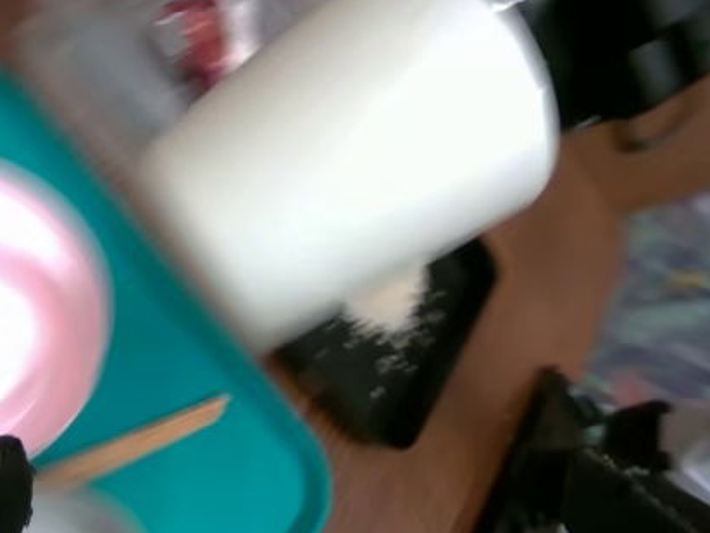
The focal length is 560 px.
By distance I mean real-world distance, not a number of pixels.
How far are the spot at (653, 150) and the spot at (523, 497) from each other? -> ~62.4 centimeters
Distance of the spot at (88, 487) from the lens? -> ~31.9 centimeters
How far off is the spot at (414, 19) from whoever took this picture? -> ~11.8 centimeters
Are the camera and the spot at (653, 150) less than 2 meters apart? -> Yes
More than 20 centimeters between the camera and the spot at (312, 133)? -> No
